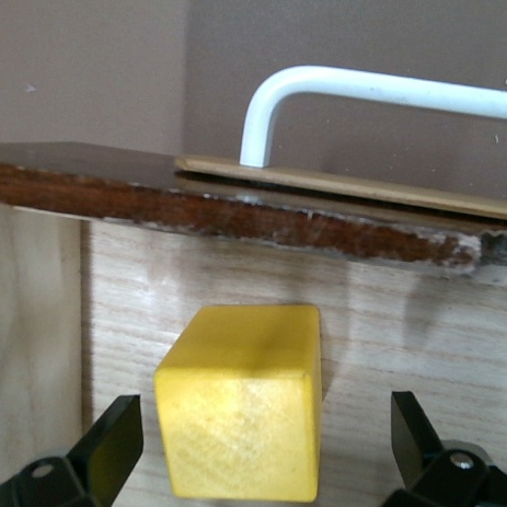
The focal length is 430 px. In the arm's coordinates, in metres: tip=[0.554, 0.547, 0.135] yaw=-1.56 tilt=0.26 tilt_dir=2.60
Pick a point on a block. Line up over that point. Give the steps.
Block: at (241, 416)
Where the gripper would land: (267, 400)
Gap right in the image ~ -0.003 m
Gap up in the image ~ 0.015 m (measured parallel to the ground, though from here the point appears below the landing spot)
Image right, in the arm's axes = (cos(yaw), sin(yaw)) = (cos(-1.56), sin(-1.56)) = (0.011, -1.000)
Image up, in the arm's axes = (-sin(yaw), cos(yaw)) = (1.000, 0.011)
Move = gap right * image right + gap up * image up = -0.003 * (0.011, -1.000) + 0.015 * (1.000, 0.011) = (0.015, 0.003) m
Goal = tip + move = (0.554, 0.547) + (0.015, 0.003) = (0.569, 0.550) m
Length of the move = sqrt(0.015**2 + 0.003**2) = 0.015 m
Already lined up (within 0.02 m)? 0.015 < 0.02, so yes
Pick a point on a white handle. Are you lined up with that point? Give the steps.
White handle: at (424, 96)
Where the gripper would land: (267, 400)
Gap right in the image ~ 0.048 m
Gap up in the image ~ 0.110 m
Image right, in the arm's axes = (cos(yaw), sin(yaw)) = (cos(-1.56), sin(-1.56)) = (0.011, -1.000)
Image up, in the arm's axes = (-sin(yaw), cos(yaw)) = (1.000, 0.011)
Move = gap right * image right + gap up * image up = 0.048 * (0.011, -1.000) + 0.110 * (1.000, 0.011) = (0.111, -0.047) m
Goal = tip + move = (0.554, 0.547) + (0.111, -0.047) = (0.665, 0.500) m
Length of the move = sqrt(0.111**2 + (-0.047)**2) = 0.121 m
Lined up (within 0.02 m)? 0.121 >= 0.02, so no
